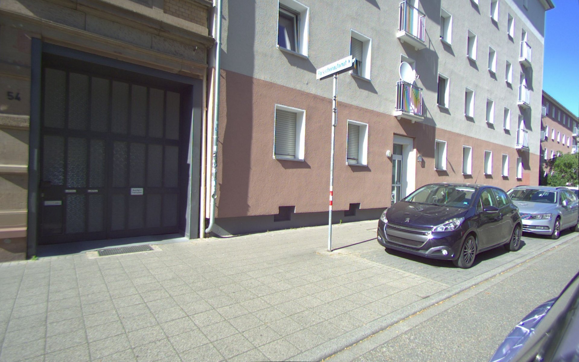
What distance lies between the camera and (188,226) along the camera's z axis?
6851 millimetres

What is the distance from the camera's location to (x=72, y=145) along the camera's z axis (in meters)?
5.96

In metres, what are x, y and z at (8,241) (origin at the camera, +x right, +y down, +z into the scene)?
(-4.37, 0.97, 4.71)

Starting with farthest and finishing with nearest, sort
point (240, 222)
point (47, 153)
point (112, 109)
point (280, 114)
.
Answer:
point (280, 114), point (240, 222), point (112, 109), point (47, 153)

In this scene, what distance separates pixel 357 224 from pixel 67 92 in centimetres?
805

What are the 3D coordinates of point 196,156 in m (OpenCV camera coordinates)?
(-2.01, -0.47, 6.74)

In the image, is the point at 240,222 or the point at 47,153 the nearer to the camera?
the point at 47,153

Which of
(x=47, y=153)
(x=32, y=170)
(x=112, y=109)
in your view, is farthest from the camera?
(x=112, y=109)

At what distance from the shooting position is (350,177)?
9702 millimetres

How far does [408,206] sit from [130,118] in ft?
20.2

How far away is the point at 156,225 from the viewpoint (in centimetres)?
699

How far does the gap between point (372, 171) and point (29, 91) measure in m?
9.14

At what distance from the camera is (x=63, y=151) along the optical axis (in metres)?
5.86

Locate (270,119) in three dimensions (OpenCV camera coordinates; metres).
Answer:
(-0.38, -1.44, 7.74)

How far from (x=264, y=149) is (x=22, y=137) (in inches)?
183

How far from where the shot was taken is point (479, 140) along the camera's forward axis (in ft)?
52.2

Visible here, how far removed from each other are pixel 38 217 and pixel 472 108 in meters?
18.0

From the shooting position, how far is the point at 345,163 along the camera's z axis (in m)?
9.56

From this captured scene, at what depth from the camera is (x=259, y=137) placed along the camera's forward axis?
753cm

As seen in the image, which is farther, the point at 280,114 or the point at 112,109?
the point at 280,114

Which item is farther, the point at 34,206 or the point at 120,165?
the point at 120,165

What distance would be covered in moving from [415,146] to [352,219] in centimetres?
455

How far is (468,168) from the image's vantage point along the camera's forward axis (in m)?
15.7
